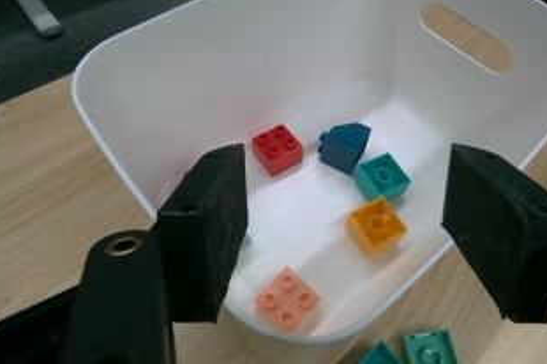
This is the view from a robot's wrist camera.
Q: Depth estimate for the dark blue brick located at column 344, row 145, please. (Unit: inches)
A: 12.0 in
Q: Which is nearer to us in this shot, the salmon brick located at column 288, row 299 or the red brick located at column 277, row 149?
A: the salmon brick
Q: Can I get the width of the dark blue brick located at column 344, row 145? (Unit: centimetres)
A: 3.5 cm
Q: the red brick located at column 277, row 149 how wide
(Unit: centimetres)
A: 3.6 cm
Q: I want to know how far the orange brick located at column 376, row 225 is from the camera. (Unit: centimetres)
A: 28.3 cm
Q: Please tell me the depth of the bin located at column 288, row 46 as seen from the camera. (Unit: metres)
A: 0.294 m
